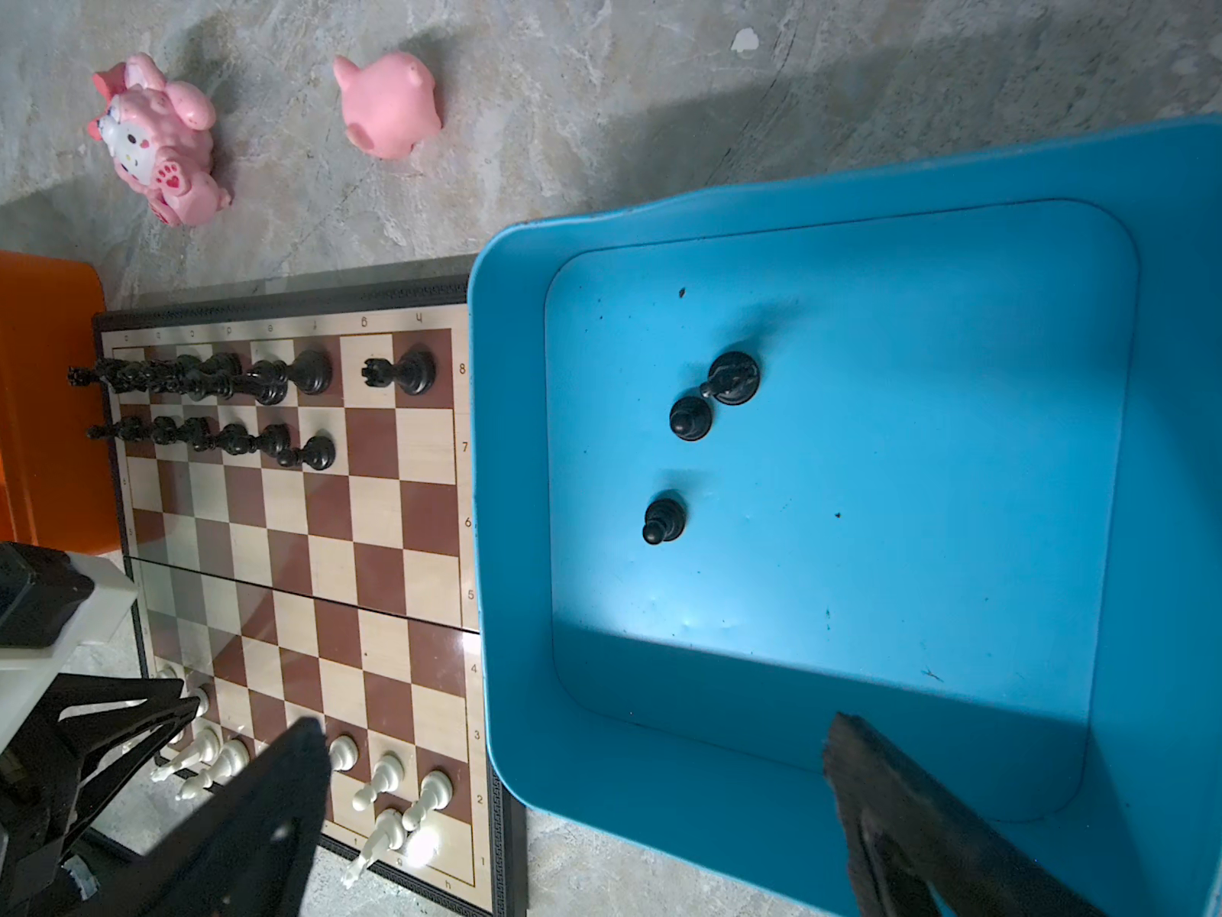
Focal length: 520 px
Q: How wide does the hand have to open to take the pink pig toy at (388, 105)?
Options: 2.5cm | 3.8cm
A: 3.8cm
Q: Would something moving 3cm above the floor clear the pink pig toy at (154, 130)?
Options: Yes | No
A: No
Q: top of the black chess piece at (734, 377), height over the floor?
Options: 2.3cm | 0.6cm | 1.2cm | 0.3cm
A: 2.3cm
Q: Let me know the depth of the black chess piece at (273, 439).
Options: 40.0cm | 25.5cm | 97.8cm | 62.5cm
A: 25.5cm
